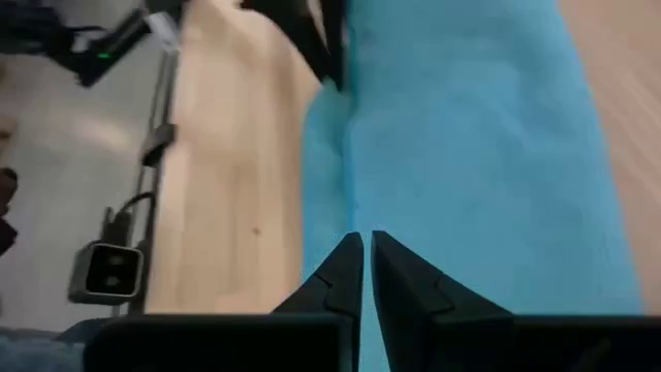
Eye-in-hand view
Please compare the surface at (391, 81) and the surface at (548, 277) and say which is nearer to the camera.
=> surface at (548, 277)
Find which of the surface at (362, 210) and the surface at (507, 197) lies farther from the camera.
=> surface at (362, 210)
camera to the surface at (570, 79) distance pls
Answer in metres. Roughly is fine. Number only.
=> 0.17
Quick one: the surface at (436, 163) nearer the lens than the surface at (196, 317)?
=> nope
